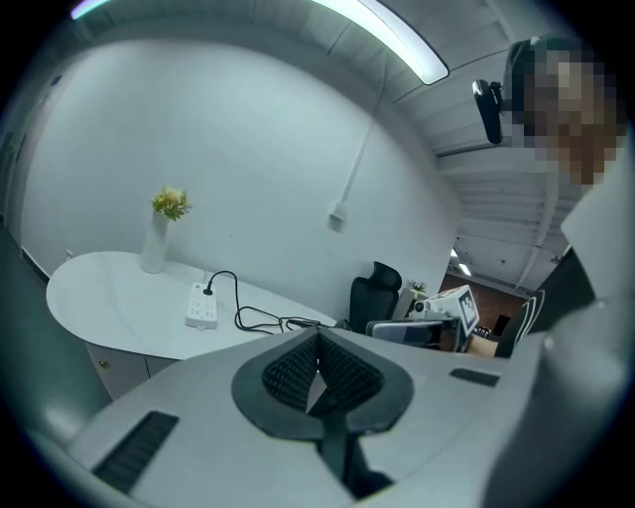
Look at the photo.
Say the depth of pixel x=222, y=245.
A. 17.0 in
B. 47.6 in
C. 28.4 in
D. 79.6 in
C
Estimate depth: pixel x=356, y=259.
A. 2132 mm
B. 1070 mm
B
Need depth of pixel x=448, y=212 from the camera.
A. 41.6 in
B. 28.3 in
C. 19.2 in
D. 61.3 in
D
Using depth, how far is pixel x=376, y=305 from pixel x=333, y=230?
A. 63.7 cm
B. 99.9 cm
A
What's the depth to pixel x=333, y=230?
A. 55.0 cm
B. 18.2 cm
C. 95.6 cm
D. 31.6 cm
C
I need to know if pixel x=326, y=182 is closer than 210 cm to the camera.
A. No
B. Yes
B
